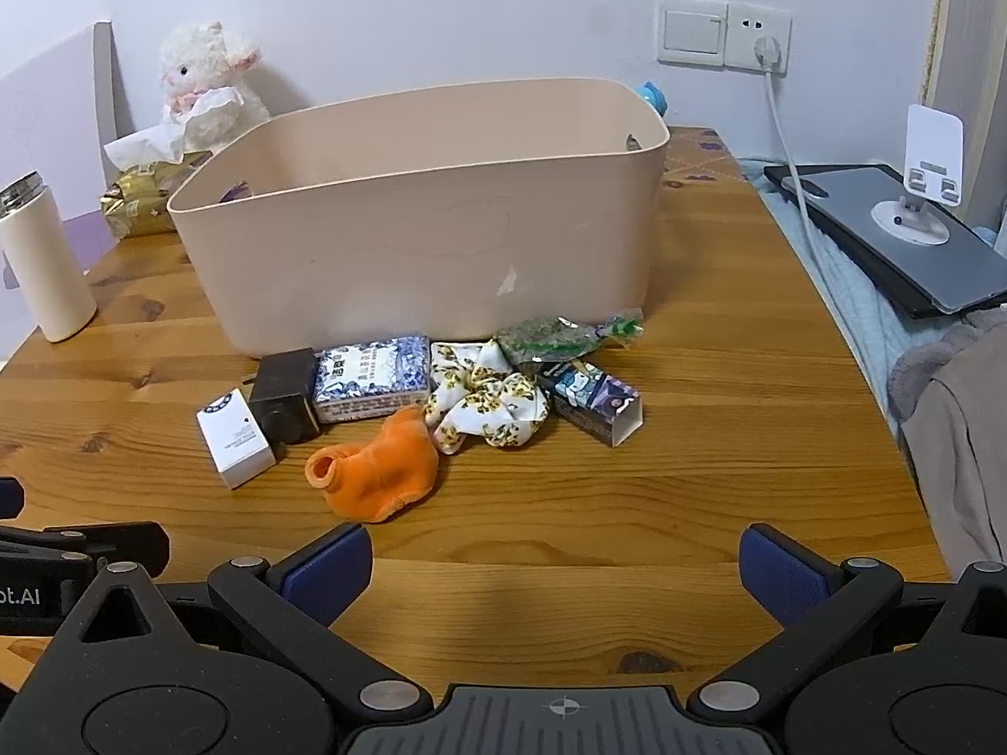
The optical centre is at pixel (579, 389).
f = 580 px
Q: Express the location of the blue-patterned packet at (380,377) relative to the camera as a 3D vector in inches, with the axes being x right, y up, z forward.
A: (-3.9, 0.3, 11.5)
